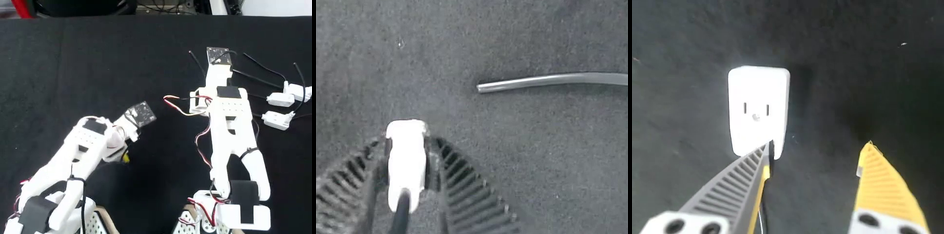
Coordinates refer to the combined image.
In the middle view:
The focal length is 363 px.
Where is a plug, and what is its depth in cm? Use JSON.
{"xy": [406, 169], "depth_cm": 11.5}
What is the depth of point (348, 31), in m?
0.175
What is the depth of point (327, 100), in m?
0.180
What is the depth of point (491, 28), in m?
0.171
